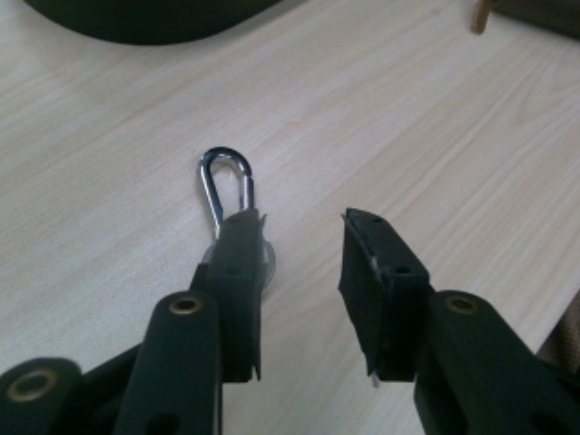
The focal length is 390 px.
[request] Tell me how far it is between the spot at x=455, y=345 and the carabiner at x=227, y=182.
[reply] roughly 124 millimetres
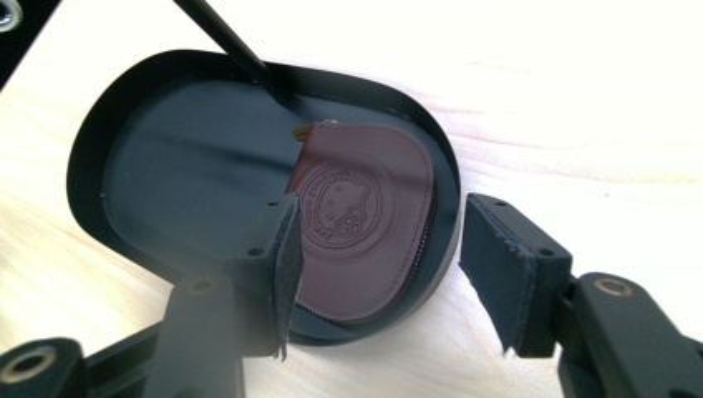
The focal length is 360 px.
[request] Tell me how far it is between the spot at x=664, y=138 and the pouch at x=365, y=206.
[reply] roughly 155 millimetres
